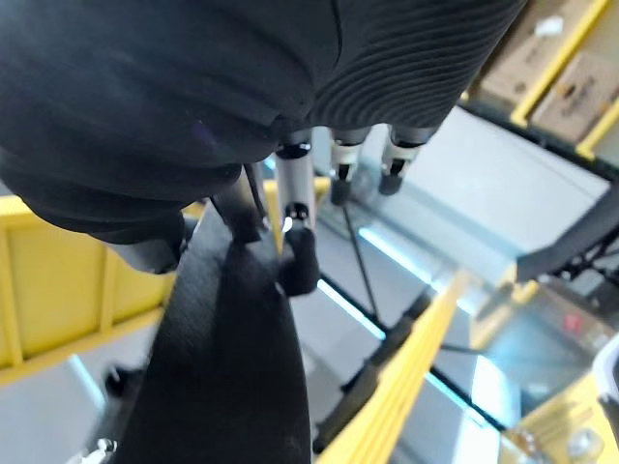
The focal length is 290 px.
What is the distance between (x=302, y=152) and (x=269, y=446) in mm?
87

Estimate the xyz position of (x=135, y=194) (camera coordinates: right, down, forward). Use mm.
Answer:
(-37, -11, 65)

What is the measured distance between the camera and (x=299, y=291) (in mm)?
110

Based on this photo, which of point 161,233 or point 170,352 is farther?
point 161,233

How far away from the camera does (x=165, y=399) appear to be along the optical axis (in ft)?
0.205

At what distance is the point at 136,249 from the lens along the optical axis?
9.3 centimetres

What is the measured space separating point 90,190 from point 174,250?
0.037 m

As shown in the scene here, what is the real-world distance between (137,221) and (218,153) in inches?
1.38

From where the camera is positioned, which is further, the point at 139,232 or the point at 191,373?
the point at 139,232

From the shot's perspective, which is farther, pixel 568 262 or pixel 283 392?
pixel 568 262

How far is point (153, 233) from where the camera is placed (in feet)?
0.295

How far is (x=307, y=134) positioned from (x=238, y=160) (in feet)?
0.133

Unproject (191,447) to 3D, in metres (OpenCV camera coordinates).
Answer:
(-0.023, 0.042, 0.061)

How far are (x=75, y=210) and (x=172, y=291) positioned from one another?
2.9cm

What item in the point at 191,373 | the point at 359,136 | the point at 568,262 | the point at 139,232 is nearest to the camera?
the point at 191,373

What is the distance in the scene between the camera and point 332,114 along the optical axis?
0.283 feet

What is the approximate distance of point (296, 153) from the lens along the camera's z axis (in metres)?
0.104

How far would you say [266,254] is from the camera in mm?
113

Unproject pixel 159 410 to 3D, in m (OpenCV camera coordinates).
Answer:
(-0.030, 0.035, 0.062)

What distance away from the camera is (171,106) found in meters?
0.051

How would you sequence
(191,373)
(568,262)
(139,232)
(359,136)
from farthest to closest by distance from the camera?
(568,262) > (359,136) > (139,232) > (191,373)

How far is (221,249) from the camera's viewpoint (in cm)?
10.1

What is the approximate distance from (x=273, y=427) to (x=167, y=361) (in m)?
0.029
